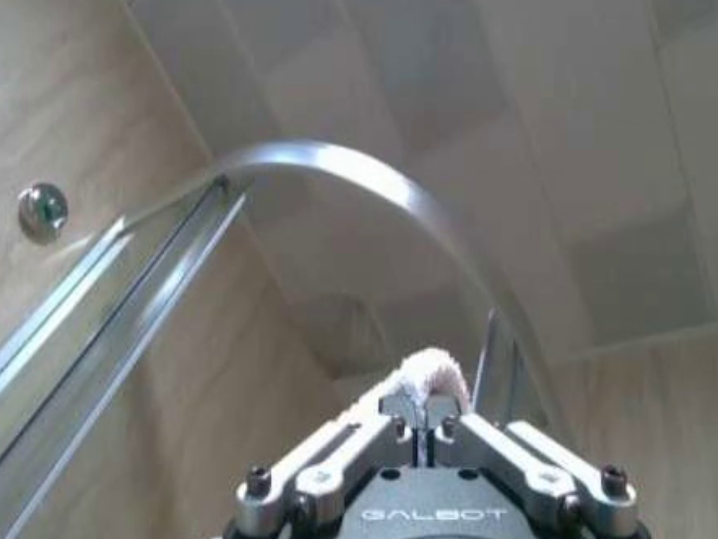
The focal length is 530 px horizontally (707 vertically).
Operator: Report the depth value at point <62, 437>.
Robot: approx. 74.6 cm
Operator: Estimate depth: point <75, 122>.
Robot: approx. 130.8 cm
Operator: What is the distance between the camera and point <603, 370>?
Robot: approx. 139.0 cm
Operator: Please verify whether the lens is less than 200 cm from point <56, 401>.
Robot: yes
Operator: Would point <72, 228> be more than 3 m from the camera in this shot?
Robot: no
